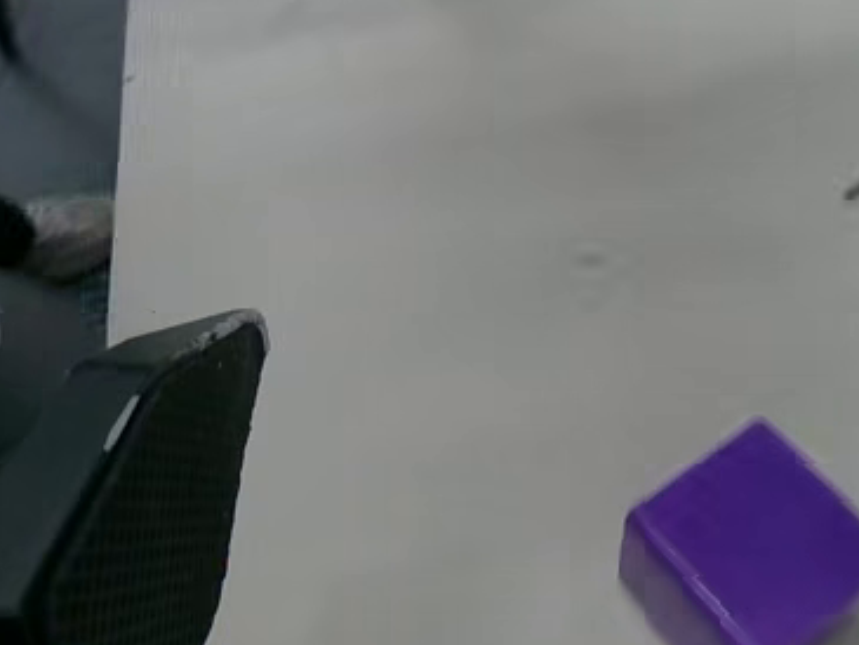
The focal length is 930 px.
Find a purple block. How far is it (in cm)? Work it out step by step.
Location: (747, 556)
Edge pixels: (672, 480), (818, 640)
Size in pixels = √((818 - 672)² + (640 - 480)²) = 217 px
Real size ≈ 2.9 cm
Distance from the camera = focal length · real size / size in pixels = 930 · 2.9 / 217 = 12.4 cm
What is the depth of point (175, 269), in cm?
21.5
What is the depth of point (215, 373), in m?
0.09
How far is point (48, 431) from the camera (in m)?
0.07
